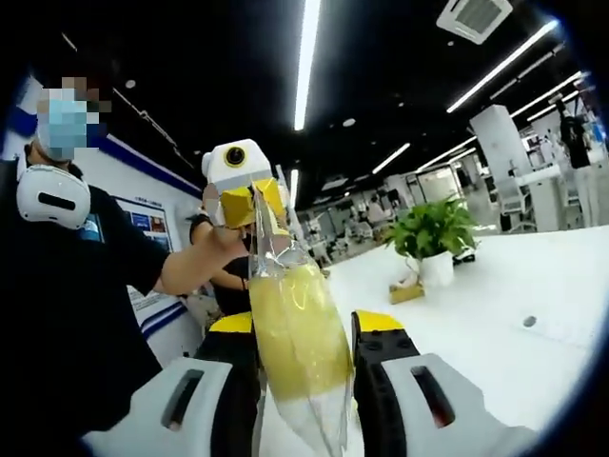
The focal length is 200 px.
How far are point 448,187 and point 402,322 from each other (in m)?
5.41

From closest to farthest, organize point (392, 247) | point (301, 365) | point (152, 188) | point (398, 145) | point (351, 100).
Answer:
point (301, 365) < point (392, 247) < point (152, 188) < point (351, 100) < point (398, 145)

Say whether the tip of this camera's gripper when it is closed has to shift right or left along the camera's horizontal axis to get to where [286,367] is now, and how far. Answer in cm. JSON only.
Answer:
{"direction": "left", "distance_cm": 1.9}

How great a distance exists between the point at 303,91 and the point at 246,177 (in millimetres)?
2249

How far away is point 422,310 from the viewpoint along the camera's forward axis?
51.3 cm

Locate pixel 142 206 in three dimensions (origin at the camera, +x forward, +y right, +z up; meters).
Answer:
(1.581, -1.702, 0.196)

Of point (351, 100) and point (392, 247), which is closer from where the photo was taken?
point (392, 247)

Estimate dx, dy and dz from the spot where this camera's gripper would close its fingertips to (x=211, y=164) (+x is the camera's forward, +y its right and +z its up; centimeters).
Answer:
(8.2, -12.1, 12.6)

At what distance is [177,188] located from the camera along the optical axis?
2.42 m

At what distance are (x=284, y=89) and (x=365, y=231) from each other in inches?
173.38

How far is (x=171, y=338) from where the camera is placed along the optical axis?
4.404ft

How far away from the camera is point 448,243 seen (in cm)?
53.3

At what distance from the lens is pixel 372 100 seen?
2.72m

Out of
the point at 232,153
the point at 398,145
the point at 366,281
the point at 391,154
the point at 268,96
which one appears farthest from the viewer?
the point at 391,154

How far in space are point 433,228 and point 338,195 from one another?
17.897 feet

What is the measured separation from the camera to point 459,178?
4.08 metres

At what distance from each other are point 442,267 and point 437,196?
517.9 centimetres

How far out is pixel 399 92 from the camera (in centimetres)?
255.7

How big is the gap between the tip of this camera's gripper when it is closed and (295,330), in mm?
53

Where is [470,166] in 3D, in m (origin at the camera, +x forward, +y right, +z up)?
(3.686, 4.201, 1.500)

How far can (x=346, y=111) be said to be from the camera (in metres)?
2.93

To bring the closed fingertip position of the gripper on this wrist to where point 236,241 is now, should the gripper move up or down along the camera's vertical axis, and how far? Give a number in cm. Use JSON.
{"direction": "up", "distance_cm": 3.3}

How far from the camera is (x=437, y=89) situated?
8.043ft

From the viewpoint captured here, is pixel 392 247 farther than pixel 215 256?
Yes

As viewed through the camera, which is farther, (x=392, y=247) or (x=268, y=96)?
(x=268, y=96)

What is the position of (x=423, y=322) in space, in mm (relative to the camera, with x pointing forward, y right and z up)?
(451, 336, -277)

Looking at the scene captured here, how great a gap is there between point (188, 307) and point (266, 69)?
2.58 m
